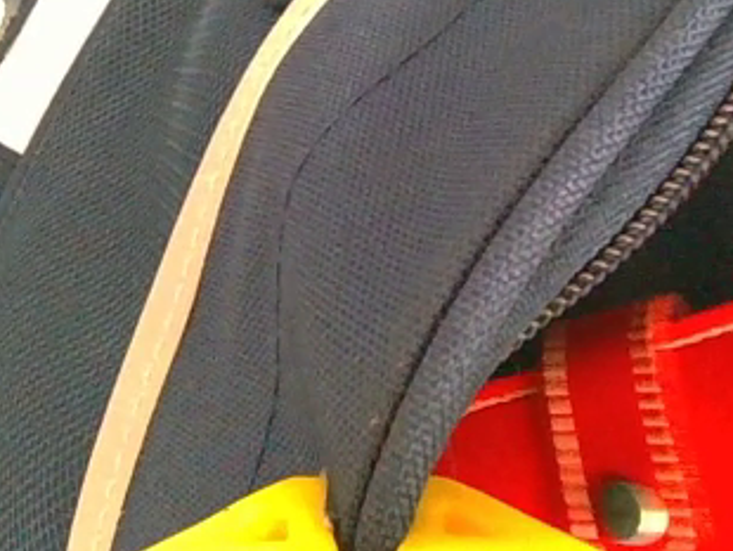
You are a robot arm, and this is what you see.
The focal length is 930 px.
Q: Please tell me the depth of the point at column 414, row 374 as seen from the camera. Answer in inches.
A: 3.2 inches
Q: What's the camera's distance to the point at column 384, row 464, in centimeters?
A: 8.0 centimeters
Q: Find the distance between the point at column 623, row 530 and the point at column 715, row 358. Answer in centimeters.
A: 3.0 centimeters
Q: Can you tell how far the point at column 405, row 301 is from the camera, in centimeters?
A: 8.6 centimeters
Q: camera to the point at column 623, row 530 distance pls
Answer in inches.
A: 5.7 inches
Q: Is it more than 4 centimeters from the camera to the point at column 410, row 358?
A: yep
